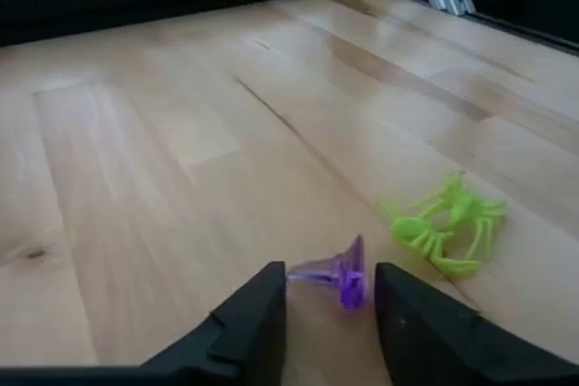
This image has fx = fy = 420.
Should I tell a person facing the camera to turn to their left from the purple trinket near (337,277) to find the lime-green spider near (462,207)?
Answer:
yes
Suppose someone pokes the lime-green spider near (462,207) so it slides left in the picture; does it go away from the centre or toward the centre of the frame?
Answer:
toward the centre
